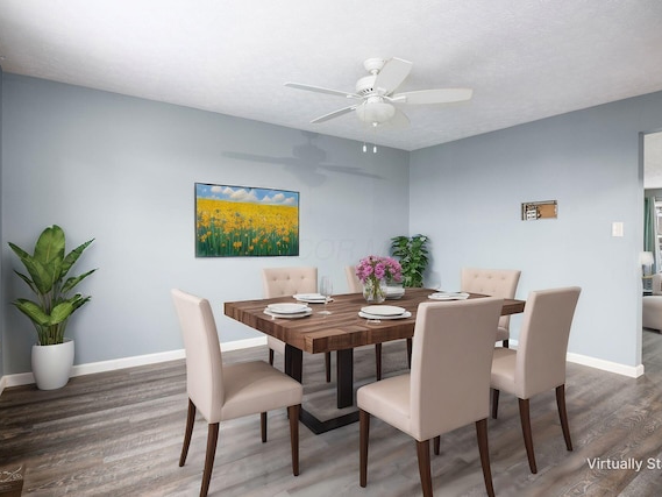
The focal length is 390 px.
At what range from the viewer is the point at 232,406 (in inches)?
70.9

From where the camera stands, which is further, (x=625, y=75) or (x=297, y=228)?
(x=297, y=228)

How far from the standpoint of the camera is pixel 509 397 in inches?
115

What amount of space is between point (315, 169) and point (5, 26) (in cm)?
299

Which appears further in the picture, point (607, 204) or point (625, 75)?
point (607, 204)

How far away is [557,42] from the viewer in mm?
2523

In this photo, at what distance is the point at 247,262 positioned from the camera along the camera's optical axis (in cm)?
439

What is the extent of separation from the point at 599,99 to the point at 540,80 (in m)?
0.87

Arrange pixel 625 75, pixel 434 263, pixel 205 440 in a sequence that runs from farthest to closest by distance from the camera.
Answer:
pixel 434 263
pixel 625 75
pixel 205 440

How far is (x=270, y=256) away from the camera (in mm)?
4532

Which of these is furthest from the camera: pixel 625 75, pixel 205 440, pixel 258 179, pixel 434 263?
pixel 434 263

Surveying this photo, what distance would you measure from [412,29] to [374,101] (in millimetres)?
479

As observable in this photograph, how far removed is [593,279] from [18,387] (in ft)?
16.9

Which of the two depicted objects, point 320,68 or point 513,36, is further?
point 320,68

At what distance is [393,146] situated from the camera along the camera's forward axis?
217 inches

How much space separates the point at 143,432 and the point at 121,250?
183 cm

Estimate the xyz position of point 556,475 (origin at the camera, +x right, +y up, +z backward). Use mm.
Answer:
(1131, -1136, -1925)

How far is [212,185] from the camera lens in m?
4.13

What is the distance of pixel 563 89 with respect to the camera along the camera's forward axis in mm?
3309

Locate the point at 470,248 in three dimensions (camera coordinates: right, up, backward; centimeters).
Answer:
(179, 0, -498)

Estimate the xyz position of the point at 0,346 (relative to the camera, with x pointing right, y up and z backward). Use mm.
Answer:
(-2571, -762, -3174)

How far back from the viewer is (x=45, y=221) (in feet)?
11.1

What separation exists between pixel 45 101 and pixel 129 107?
2.03ft
